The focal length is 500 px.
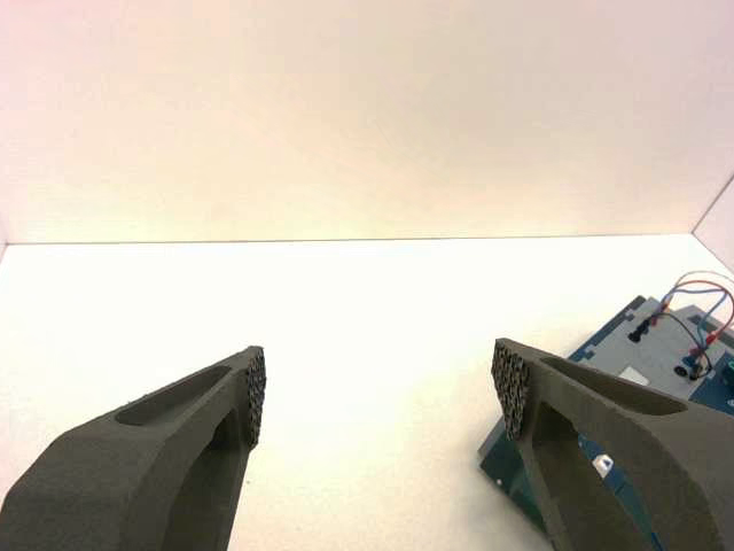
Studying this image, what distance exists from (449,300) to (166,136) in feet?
1.37

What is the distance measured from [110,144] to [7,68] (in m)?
0.12

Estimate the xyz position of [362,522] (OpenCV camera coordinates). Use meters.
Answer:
(-0.004, 0.229, 0.456)

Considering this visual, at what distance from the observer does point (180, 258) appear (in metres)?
0.66

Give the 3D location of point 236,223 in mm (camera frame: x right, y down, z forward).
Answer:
(-183, -73, 690)

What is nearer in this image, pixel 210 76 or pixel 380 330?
pixel 210 76

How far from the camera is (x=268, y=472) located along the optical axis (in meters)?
0.47

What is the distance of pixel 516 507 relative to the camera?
492 millimetres

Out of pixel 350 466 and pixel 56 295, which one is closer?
pixel 350 466

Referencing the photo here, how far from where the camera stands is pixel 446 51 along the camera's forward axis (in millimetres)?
581

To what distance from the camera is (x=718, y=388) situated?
1.792 ft

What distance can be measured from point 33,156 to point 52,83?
10.1cm

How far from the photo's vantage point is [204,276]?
2.111 ft

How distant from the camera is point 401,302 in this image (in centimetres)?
67.3

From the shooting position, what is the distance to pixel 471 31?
571 mm

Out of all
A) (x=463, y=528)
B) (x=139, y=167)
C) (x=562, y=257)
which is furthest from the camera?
(x=562, y=257)

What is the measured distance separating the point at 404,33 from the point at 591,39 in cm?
23.4

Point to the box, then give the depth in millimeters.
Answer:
(614, 351), 559 millimeters
